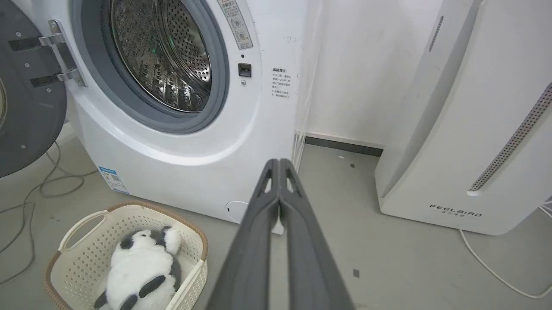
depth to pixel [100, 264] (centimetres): 51.4
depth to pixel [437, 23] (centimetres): 48.2
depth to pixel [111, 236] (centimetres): 53.6
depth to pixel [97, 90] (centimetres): 48.9
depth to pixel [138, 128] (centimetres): 52.9
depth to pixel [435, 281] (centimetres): 55.2
